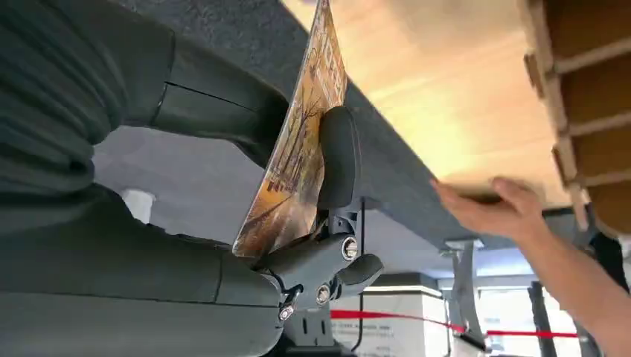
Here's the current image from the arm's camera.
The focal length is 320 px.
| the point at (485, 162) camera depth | 15 inches. |
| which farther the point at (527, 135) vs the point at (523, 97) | The point at (527, 135). |
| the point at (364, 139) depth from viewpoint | 68 inches. |
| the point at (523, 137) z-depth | 13 inches. |
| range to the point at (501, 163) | 15 inches. |
